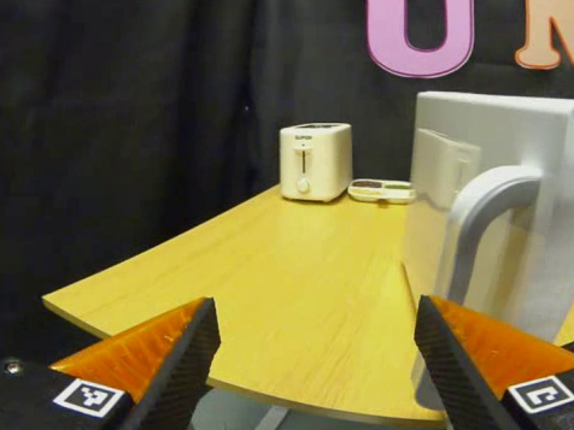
Comparing how far the spot at [165, 253] and the spot at [558, 5] are from the camera, the nearer is the spot at [165, 253].
The distance from the camera to the spot at [122, 196] comes out to 653 millimeters.
The direct distance between the spot at [558, 5] and the spot at [109, 142] works out to 996 millimeters.
The scene depth at the spot at [64, 143] is 528 millimeters.
In this image, the depth of the spot at [332, 337] is roughly 338 millimeters.
When the spot at [306, 260] and the spot at [109, 142] are compared by distance to the camera, the closer is the spot at [306, 260].
The actual distance between the spot at [332, 337] and the spot at [64, 143] is close to 496 millimeters.
